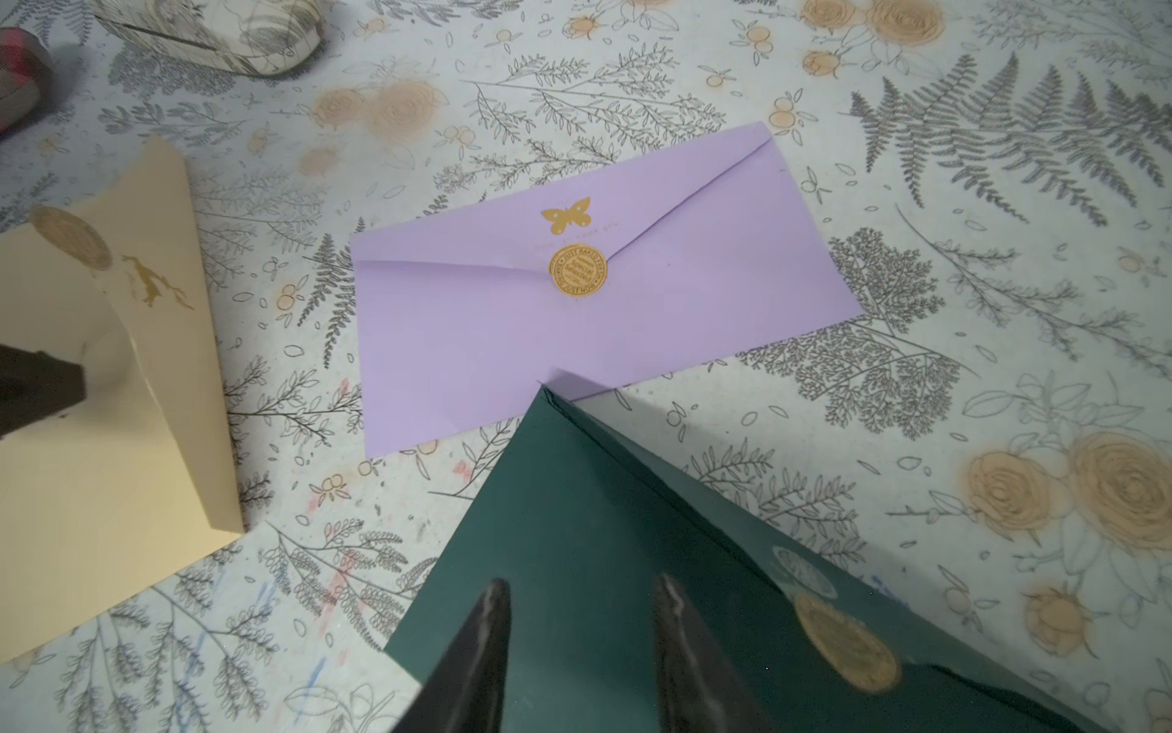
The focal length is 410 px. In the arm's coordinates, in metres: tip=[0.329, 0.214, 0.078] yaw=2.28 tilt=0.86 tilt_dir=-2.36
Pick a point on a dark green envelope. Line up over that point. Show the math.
Dark green envelope: at (604, 539)
Where the gripper would land: (596, 582)
Error right in the image ≈ 0.003 m
Error up in the image ≈ 0.014 m
Image right, in the arm's axes = (cos(yaw), sin(yaw)) = (cos(2.28), sin(2.28)) = (-0.651, 0.759)
Image up, in the arm's axes = (-sin(yaw), cos(yaw)) = (-0.759, -0.651)
Move = error right × image right + error up × image up = 0.003 × (-0.651, 0.759) + 0.014 × (-0.759, -0.651) = (-0.013, -0.007) m
New position = tip + move = (0.329, 0.214) + (-0.013, -0.007) = (0.316, 0.207) m
Length of the move = √((-0.013)² + (-0.007)²) = 0.015 m
Lined up to begin with (within 0.02 m)? 0.015 < 0.02, so yes
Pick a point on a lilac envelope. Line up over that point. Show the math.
Lilac envelope: at (571, 329)
Where the gripper would land: (596, 582)
Error right in the image ≈ -0.011 m
Error up in the image ≈ 0.096 m
Image right, in the arm's axes = (cos(yaw), sin(yaw)) = (cos(2.28), sin(2.28)) = (-0.651, 0.759)
Image up, in the arm's axes = (-sin(yaw), cos(yaw)) = (-0.759, -0.651)
Move = error right × image right + error up × image up = -0.011 × (-0.651, 0.759) + 0.096 × (-0.759, -0.651) = (-0.066, -0.071) m
New position = tip + move = (0.329, 0.214) + (-0.066, -0.071) = (0.263, 0.143) m
Length of the move = √((-0.066)² + (-0.071)²) = 0.097 m
Lined up to begin with (within 0.02 m)? 0.097 ≥ 0.02, so no
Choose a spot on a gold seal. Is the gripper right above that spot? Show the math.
Gold seal: at (845, 649)
Where the gripper would land: (596, 582)
Error right in the image ≈ 0.062 m
Error up in the image ≈ -0.009 m
Image right, in the arm's axes = (cos(yaw), sin(yaw)) = (cos(2.28), sin(2.28)) = (-0.651, 0.759)
Image up, in the arm's axes = (-sin(yaw), cos(yaw)) = (-0.759, -0.651)
Move = error right × image right + error up × image up = 0.062 × (-0.651, 0.759) + (-0.009) × (-0.759, -0.651) = (-0.034, 0.053) m
New position = tip + move = (0.329, 0.214) + (-0.034, 0.053) = (0.295, 0.267) m
Length of the move = √((-0.034)² + 0.053²) = 0.063 m
Lined up (within 0.02 m)? 0.063 ≥ 0.02, so no
